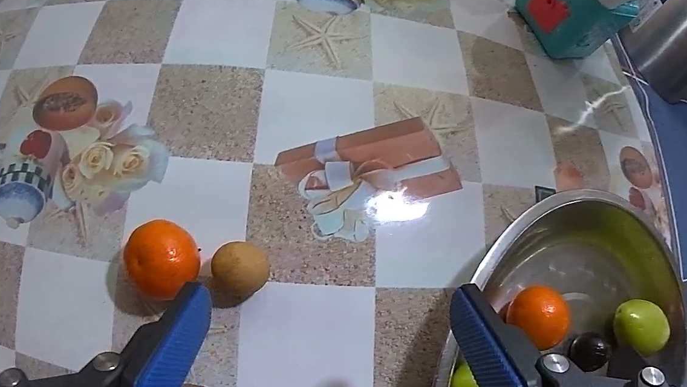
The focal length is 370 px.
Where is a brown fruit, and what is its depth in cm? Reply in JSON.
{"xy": [239, 269], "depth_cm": 15.7}
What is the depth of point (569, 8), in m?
0.22
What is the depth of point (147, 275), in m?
0.14
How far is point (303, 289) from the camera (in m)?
0.18
